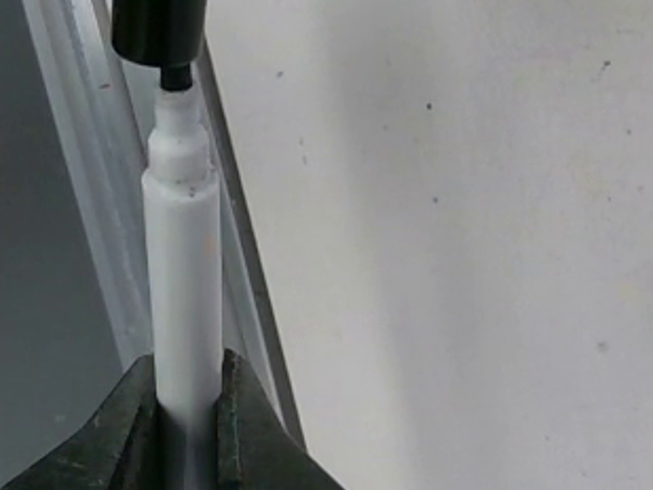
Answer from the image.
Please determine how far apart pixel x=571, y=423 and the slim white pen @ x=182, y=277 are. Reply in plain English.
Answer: The distance is about 267 millimeters.
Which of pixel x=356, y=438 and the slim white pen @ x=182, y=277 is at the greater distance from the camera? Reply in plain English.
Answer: My answer is pixel x=356, y=438.
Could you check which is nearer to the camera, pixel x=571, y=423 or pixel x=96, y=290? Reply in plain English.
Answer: Going with pixel x=571, y=423.
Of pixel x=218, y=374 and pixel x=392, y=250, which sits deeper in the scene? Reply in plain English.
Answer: Pixel x=392, y=250, by depth.
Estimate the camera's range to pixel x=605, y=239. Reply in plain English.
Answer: Depth: 311 millimeters.
